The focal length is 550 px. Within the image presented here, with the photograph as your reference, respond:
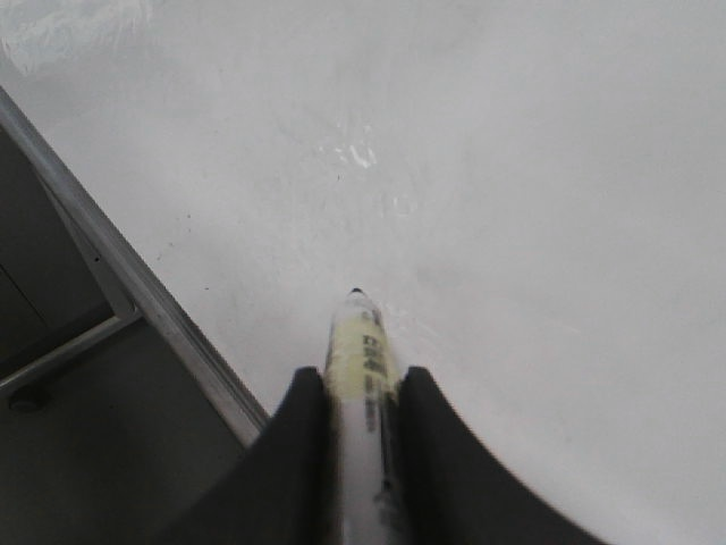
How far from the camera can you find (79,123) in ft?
1.187

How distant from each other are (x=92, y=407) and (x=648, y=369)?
1234 millimetres

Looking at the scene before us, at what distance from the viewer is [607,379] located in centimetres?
18.5

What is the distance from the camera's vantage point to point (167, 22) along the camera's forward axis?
321 millimetres

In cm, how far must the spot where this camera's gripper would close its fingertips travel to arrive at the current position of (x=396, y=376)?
11.1

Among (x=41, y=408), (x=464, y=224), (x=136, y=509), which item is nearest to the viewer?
(x=464, y=224)

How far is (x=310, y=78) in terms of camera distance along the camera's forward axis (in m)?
0.261

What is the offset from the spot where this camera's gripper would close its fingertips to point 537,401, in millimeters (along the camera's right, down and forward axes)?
(59, 18, 80)

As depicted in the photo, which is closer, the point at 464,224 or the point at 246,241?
the point at 464,224

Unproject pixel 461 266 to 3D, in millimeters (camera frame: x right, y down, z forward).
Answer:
(36, 2, 215)

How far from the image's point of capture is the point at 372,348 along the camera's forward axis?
0.129m

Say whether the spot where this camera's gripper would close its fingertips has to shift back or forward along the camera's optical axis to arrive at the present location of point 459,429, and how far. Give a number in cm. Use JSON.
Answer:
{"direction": "back", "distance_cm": 3.0}

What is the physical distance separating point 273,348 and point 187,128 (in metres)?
0.132

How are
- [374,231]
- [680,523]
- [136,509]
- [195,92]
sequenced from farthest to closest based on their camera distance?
1. [136,509]
2. [195,92]
3. [374,231]
4. [680,523]

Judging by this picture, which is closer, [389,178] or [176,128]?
[389,178]

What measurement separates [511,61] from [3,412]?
1.339 m

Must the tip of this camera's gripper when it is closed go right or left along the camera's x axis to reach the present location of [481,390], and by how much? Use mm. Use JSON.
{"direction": "right", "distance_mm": 42}

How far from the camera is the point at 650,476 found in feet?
0.579

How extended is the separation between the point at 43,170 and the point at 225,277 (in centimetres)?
17.4

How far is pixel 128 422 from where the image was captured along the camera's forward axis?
3.807 feet

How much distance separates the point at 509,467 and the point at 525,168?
108 mm

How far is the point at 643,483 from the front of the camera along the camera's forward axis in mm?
177

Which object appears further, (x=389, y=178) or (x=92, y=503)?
(x=92, y=503)

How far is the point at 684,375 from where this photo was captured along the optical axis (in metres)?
0.173

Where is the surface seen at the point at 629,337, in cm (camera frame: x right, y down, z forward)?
(8.5, 2.5, 18.2)

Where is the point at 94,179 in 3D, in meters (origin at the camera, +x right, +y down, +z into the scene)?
(-0.169, -0.050, 0.346)

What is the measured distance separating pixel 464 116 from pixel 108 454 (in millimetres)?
1167
